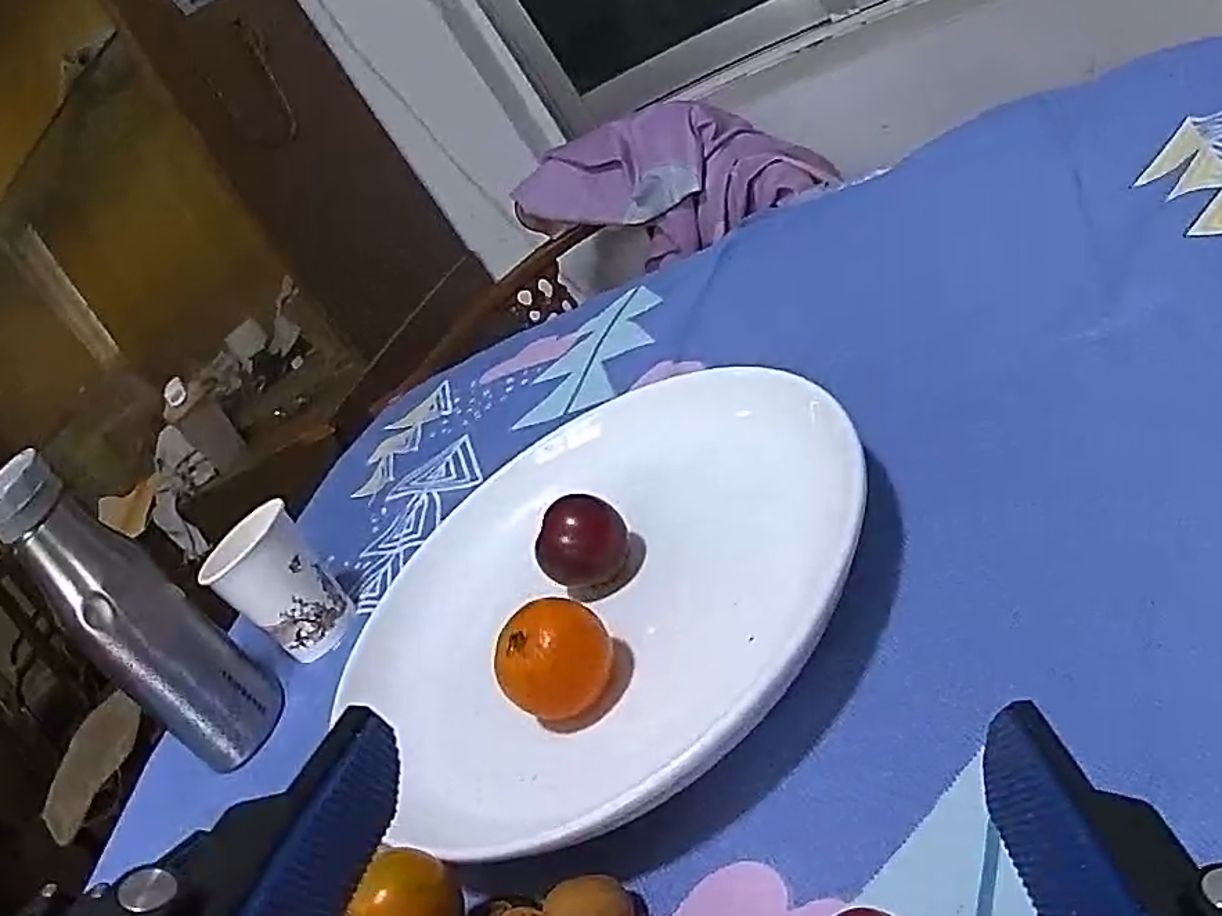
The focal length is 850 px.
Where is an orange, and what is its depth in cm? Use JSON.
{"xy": [554, 652], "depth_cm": 29.9}
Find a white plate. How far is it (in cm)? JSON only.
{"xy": [739, 471], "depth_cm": 37.4}
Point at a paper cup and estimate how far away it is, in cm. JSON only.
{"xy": [262, 565], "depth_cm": 44.7}
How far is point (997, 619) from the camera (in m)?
0.259
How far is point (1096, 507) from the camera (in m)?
0.269
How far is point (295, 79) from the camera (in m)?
1.217
